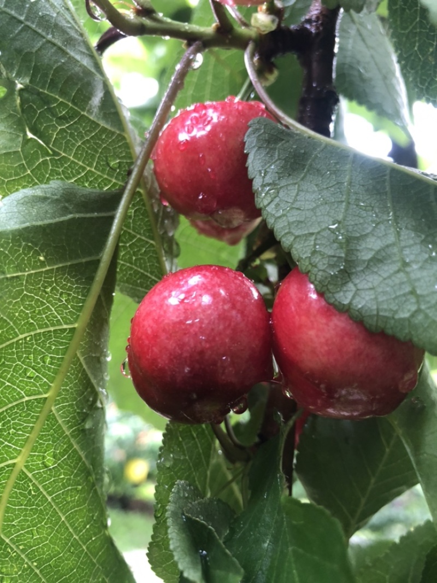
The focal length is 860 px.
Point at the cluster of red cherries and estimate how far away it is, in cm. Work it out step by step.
Pixel: (231, 312)
Edge pixels: (159, 139), (311, 412)
Apparent size = sqrt((311 - 159)**2 + (412 - 139)**2) = 312 px
Actual size ~ 4.7 cm
Depth = focal length * actual size / apparent size = 860 * 4.7 / 312 = 13.0 cm
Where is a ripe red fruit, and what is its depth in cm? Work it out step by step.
Pixel: (199, 343)
Edge pixels: (167, 418), (232, 270)
Apparent size = sqrt((232 - 167)**2 + (418 - 270)**2) = 162 px
Actual size ~ 2.4 cm
Depth = focal length * actual size / apparent size = 860 * 2.4 / 162 = 12.7 cm
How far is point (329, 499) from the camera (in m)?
0.162
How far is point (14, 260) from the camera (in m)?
0.137
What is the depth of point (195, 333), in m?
0.126
